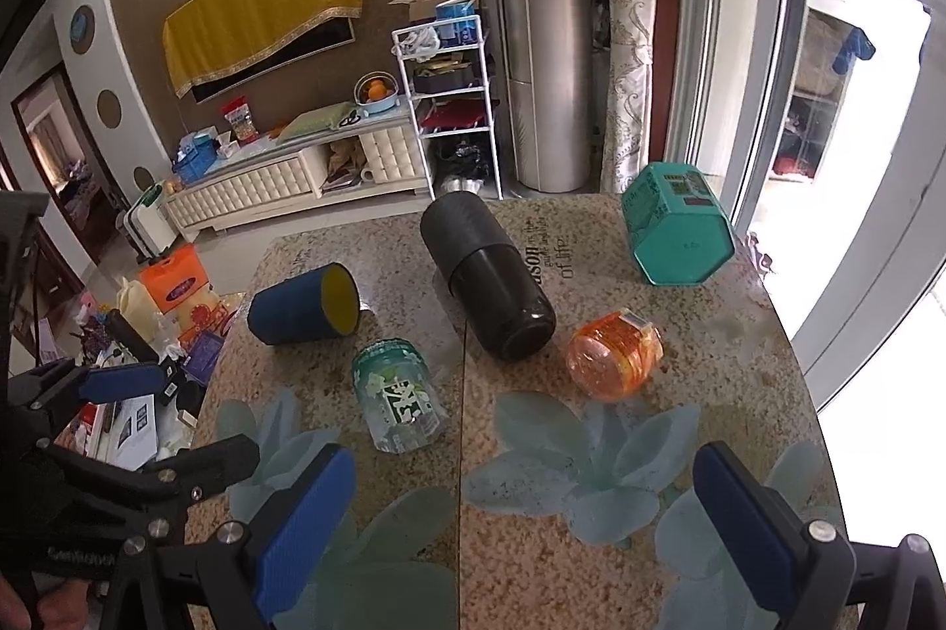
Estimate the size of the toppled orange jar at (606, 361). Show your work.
Actual span ≈ 7.5 cm
Edge pixels: (582, 388), (644, 319)
Span in the image = √((644 − 582)² + (388 − 319)²) = 93 px
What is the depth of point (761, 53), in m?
0.67
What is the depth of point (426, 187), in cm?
178.2
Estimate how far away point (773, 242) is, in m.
1.34
